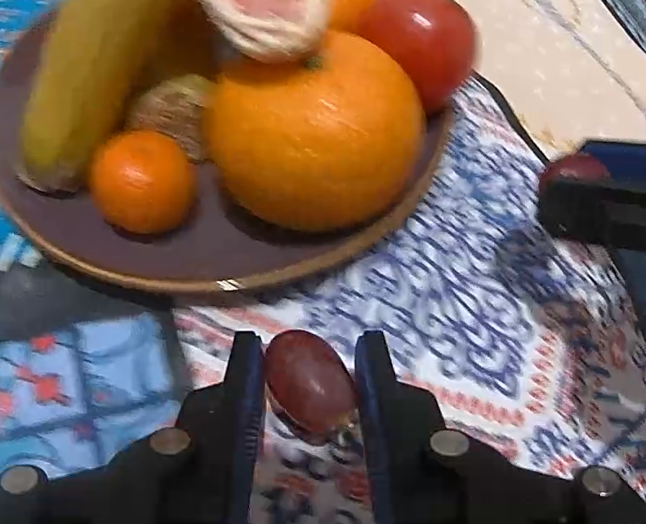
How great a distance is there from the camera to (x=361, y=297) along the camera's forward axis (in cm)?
16.4

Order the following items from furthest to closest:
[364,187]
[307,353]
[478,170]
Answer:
1. [478,170]
2. [364,187]
3. [307,353]

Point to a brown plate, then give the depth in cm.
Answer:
(180, 255), 15.3 cm

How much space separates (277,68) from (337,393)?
0.287 feet

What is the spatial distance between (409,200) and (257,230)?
5.1 cm

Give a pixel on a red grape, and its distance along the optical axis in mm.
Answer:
[307, 390], 113 mm

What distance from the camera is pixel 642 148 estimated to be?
13.6 centimetres

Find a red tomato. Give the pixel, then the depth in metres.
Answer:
(422, 43), 0.162 metres

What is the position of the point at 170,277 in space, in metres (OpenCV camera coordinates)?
(-0.045, 0.005, 0.142)

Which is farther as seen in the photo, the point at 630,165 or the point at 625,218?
the point at 630,165

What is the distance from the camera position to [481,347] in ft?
0.520

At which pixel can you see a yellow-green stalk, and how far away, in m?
[114,28], 0.125 m

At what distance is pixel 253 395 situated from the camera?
0.330ft

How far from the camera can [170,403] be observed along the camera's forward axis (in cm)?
13.7

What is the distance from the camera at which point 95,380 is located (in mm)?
135

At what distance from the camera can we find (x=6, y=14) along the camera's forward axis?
227mm

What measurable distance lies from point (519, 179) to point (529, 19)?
0.458 feet

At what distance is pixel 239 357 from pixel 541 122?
0.190 metres

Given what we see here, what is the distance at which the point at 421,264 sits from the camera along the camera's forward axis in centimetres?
17.2

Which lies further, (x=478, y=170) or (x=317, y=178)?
(x=478, y=170)

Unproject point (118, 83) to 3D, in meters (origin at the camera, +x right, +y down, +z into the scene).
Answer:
(-0.064, -0.055, 0.140)
